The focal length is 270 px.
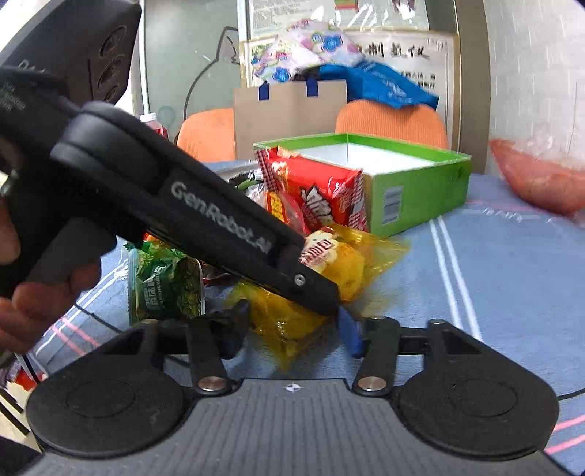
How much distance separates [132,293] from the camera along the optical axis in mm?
151

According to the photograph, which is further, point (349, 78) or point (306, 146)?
point (349, 78)

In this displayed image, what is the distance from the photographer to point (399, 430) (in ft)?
0.13

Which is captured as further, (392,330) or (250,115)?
(250,115)

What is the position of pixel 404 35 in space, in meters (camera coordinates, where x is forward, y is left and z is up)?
(0.769, -0.426, 0.784)

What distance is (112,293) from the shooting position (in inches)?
7.82

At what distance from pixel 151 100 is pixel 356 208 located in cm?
162.4

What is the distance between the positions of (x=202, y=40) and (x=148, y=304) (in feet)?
4.66

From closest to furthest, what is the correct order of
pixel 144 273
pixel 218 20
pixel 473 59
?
pixel 144 273
pixel 473 59
pixel 218 20

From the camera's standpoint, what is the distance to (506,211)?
29.8 cm

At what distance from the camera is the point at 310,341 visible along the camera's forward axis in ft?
0.48

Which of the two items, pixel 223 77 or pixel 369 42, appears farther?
pixel 223 77

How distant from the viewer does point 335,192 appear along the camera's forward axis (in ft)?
0.55

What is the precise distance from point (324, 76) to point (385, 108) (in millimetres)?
253

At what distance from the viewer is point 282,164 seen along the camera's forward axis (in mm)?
217

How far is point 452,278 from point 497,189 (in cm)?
32.0

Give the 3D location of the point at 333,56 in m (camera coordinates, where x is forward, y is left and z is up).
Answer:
(0.811, -0.141, 0.652)

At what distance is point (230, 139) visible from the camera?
97.8 cm

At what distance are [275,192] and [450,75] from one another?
40.56 inches

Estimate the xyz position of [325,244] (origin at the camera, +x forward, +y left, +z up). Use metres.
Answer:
(0.141, -0.016, -0.002)

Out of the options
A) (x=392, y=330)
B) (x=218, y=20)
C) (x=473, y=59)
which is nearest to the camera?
(x=392, y=330)

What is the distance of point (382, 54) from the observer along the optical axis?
84.8 centimetres

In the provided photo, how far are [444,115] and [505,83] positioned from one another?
1.012ft
